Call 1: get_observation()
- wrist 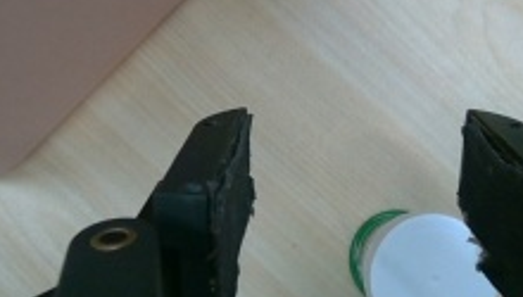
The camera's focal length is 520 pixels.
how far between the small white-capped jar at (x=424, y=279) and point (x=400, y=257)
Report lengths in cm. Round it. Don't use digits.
one centimetre

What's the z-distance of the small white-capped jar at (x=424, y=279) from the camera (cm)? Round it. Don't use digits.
sixteen centimetres

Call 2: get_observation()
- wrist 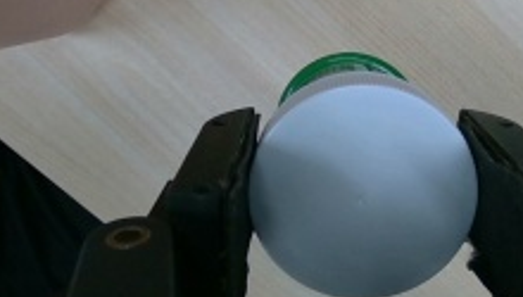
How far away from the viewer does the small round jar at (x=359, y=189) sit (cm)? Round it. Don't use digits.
nine centimetres

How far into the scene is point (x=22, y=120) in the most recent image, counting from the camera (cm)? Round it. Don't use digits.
twenty-five centimetres

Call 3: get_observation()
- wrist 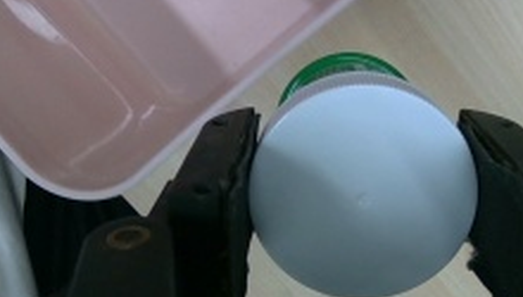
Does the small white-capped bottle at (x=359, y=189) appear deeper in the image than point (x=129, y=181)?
no

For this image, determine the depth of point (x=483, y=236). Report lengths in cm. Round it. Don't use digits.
eight centimetres

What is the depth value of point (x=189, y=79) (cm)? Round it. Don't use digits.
twenty-eight centimetres

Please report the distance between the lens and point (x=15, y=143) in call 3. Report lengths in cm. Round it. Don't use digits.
seventeen centimetres

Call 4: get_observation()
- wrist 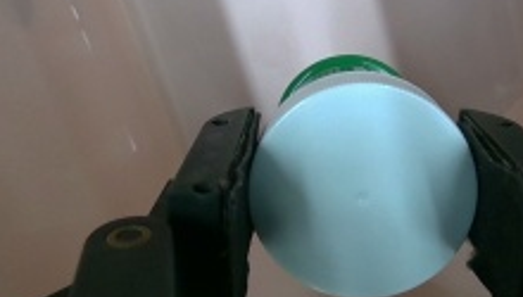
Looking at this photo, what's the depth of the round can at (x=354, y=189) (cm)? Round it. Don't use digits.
nine centimetres

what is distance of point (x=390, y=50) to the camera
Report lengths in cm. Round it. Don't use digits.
nineteen centimetres

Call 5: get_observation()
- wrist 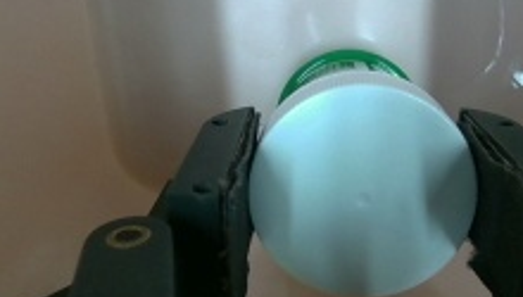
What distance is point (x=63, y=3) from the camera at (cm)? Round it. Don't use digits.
fourteen centimetres

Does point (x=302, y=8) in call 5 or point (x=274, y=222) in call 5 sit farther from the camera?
point (x=302, y=8) in call 5

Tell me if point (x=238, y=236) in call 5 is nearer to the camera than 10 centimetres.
yes

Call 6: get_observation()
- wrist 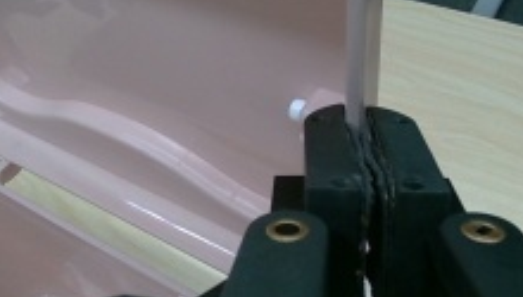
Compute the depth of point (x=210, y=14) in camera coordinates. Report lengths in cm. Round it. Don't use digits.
sixteen centimetres

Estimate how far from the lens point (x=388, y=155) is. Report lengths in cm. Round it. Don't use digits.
eight centimetres

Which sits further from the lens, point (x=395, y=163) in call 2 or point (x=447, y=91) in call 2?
point (x=447, y=91) in call 2

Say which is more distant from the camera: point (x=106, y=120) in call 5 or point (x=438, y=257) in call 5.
point (x=106, y=120) in call 5

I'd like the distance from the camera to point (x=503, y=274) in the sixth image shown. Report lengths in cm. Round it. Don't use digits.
six centimetres

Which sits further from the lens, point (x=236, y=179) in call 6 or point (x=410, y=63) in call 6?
point (x=410, y=63) in call 6

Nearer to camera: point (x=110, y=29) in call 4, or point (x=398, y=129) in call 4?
point (x=398, y=129) in call 4

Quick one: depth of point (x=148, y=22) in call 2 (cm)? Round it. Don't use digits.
twenty-two centimetres

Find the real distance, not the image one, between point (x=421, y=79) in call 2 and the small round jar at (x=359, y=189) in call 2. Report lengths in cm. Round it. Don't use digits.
fifteen centimetres

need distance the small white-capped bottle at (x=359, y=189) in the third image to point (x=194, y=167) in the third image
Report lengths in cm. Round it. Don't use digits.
three centimetres

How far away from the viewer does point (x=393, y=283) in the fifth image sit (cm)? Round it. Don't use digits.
nine centimetres

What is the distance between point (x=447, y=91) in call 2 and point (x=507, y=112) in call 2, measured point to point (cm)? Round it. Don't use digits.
three centimetres

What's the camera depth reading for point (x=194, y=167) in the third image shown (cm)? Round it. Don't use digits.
eight centimetres

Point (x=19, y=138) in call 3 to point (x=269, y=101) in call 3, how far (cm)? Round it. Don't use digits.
fourteen centimetres

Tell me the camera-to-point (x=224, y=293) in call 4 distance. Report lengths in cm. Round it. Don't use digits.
eight centimetres

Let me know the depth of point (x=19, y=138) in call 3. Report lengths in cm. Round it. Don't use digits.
seventeen centimetres

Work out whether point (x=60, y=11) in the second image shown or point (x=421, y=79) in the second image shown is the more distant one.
point (x=421, y=79) in the second image shown

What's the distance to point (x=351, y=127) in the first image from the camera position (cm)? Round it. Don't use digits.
twenty-two centimetres

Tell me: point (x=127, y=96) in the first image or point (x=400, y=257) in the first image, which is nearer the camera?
point (x=400, y=257) in the first image

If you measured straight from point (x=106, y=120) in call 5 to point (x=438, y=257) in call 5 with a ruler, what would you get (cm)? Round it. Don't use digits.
ten centimetres

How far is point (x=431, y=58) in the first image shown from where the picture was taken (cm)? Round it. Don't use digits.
twenty-two centimetres

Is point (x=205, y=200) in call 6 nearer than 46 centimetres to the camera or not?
yes

